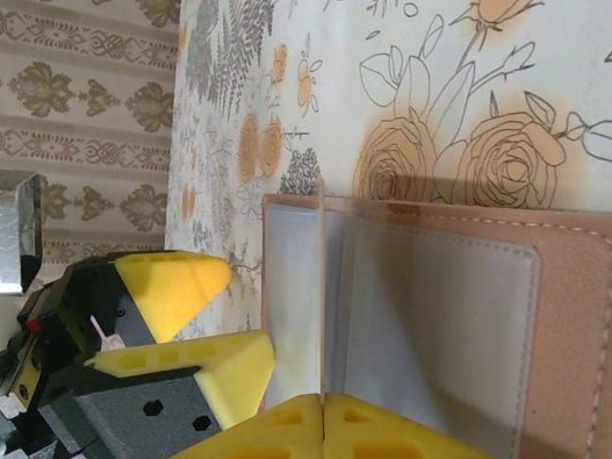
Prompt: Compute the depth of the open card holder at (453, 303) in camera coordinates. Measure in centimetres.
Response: Around 9.3 centimetres.

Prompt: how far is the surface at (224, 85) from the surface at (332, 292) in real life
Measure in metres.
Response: Around 0.226 metres.

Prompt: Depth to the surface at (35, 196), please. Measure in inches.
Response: Around 7.3 inches.

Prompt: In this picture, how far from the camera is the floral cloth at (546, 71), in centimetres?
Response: Around 8.3 centimetres.

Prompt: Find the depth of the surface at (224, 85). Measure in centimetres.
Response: Around 32.3 centimetres.

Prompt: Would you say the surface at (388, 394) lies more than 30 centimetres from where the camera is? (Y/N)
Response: N.

